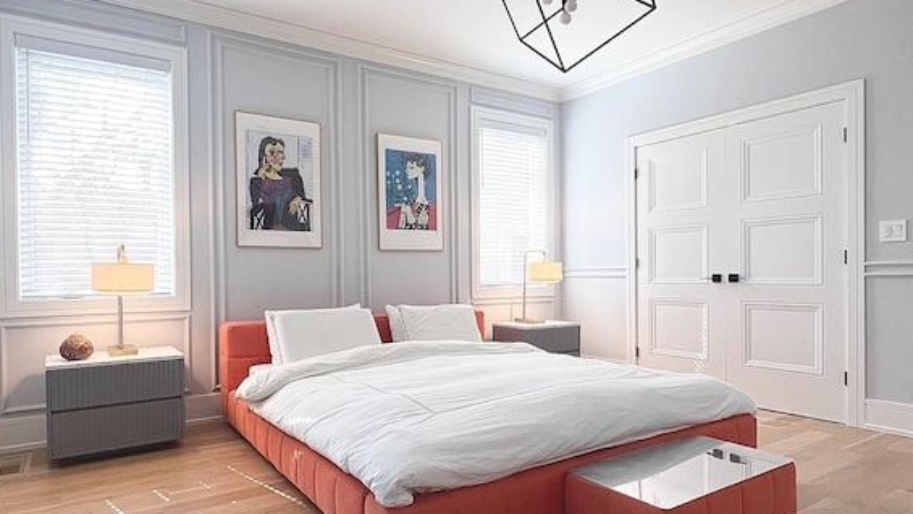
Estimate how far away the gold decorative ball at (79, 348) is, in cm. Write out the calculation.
Opposite edges: (59, 348), (94, 348)
True size ≈ 19.5 cm
Size in the image = 94 - 59 = 35 px
Focal length ≈ 590 px
Depth = focal length × true size / size in the image = 590 × 19.5 / 35 = 328.7 cm
